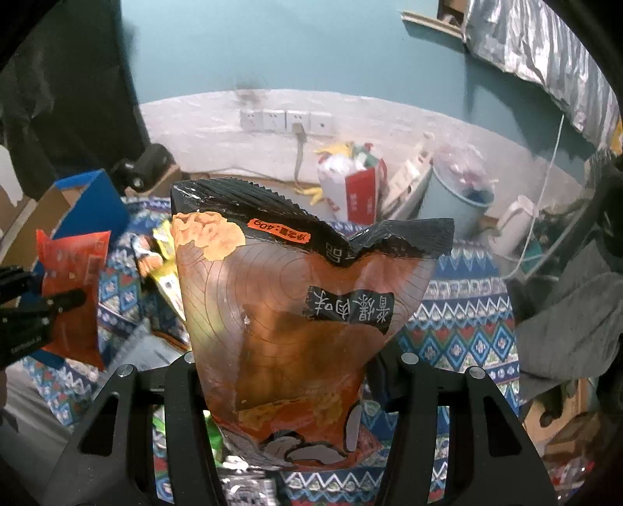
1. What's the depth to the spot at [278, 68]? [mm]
Around 594 mm.
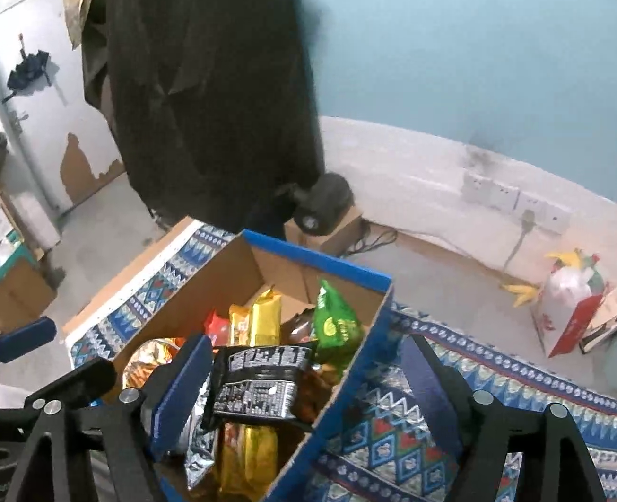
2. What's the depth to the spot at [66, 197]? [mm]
Around 1744 mm.
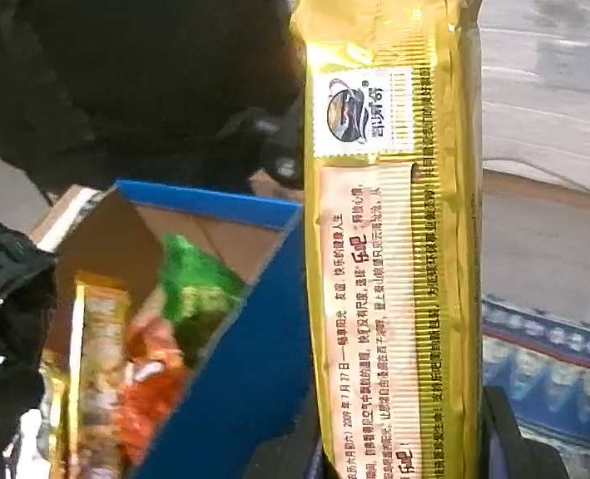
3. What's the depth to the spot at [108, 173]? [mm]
Around 809 mm.
